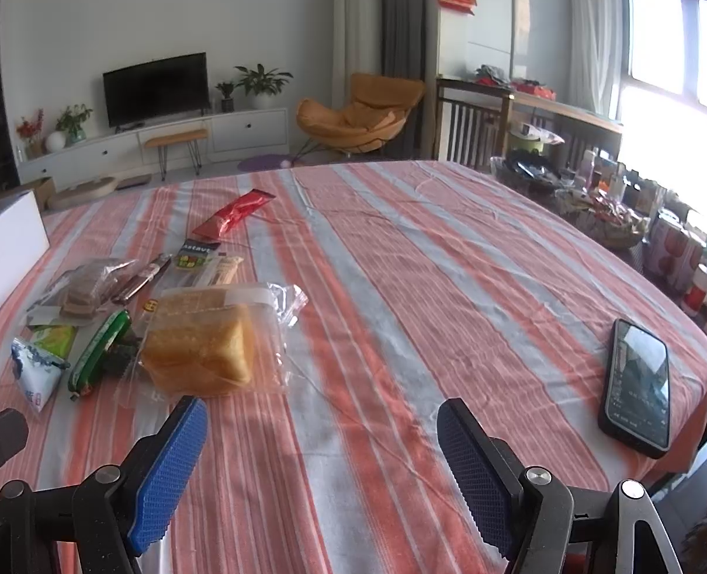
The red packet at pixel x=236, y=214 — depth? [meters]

Its depth is about 0.45m.

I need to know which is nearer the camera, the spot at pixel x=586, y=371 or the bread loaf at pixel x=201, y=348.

Looks like the bread loaf at pixel x=201, y=348.

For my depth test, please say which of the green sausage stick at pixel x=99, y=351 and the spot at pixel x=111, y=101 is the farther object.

Looks like the spot at pixel x=111, y=101.

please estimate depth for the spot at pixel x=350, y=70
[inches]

Somewhere near 97in.

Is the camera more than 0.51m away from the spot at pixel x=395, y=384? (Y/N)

N.

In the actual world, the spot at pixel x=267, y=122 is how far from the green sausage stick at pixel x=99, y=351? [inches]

Around 109in, point to point.

